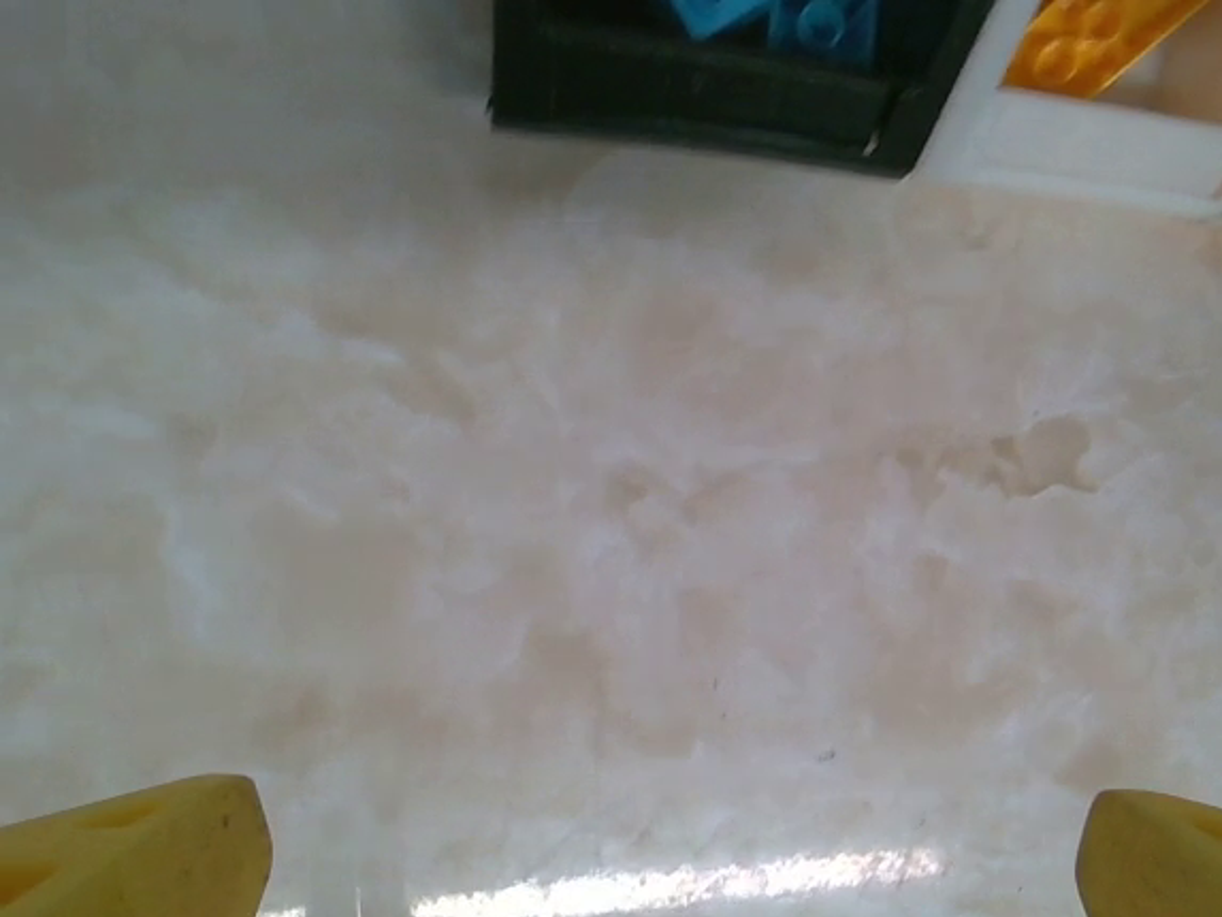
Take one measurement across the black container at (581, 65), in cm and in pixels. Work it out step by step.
Real span ≈ 12.0 cm
Opposite edges: (493, 88), (950, 88)
Apparent span = 950 - 493 = 457 px
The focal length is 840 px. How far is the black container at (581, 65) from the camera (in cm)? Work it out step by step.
Depth = focal length * real span / apparent span = 840 * 12.0 / 457 = 22.1 cm
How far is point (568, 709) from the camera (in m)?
0.255
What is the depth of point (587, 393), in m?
0.252
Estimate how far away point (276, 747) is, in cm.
23.5
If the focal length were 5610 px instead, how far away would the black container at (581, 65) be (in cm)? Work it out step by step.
Depth = focal length * real span / apparent span = 5610 * 12.0 / 457 = 147.3 cm
